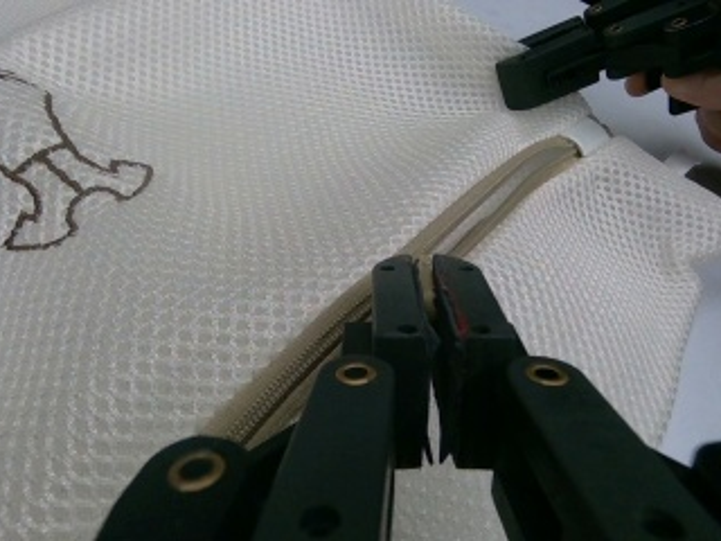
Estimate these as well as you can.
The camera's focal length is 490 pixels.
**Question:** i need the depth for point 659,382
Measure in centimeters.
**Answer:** Approximately 16.1 centimeters.

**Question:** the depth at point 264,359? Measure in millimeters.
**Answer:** Around 111 millimeters.

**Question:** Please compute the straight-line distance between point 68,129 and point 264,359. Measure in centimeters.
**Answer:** About 12.7 centimeters, straight-line.

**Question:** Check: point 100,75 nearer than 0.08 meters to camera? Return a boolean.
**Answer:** False

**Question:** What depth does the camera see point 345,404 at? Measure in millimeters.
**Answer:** It's 66 millimeters away.

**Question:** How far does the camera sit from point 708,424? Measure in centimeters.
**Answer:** It's roughly 17.3 centimeters from the lens.

